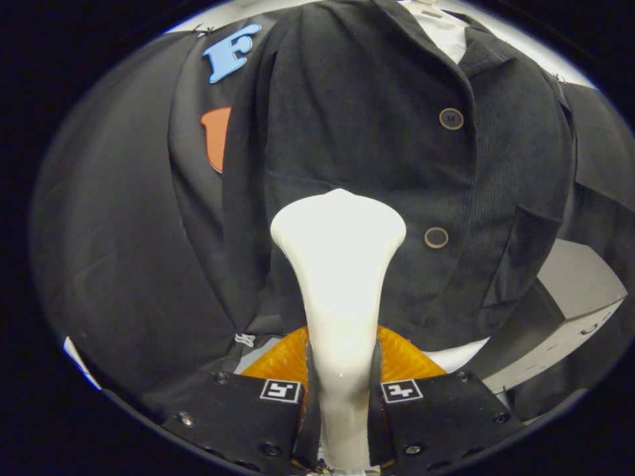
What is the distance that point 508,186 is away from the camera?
0.442 feet

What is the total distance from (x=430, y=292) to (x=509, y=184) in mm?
153

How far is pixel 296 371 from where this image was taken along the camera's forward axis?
82mm

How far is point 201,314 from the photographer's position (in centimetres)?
89.9

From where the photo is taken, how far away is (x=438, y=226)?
0.539ft

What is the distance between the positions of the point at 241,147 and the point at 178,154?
686 mm

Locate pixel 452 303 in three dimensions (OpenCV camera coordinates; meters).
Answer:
(0.155, 0.089, 0.202)

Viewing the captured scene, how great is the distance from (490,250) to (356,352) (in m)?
0.180

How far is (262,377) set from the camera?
2.93 inches

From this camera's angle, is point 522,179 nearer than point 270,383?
No

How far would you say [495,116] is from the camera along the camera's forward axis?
11.1cm

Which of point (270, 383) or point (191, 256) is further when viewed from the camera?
point (191, 256)

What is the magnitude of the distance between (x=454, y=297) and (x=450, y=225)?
108mm

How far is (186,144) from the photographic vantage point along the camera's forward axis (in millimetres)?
616

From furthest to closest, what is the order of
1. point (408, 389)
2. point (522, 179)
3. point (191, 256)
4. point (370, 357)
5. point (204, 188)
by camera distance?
point (191, 256), point (204, 188), point (522, 179), point (370, 357), point (408, 389)

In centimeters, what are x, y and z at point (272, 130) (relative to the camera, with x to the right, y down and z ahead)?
(-4.6, -11.6, 17.5)

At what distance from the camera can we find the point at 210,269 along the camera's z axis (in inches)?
34.98

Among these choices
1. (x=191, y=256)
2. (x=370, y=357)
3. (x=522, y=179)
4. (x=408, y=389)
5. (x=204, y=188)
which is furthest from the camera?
(x=191, y=256)

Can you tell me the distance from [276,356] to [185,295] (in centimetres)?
96.7

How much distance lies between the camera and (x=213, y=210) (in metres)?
0.752

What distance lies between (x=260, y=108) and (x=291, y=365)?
0.803ft

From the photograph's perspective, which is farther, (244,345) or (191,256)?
(244,345)

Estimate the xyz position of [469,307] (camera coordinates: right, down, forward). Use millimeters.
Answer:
(183, 99, 200)
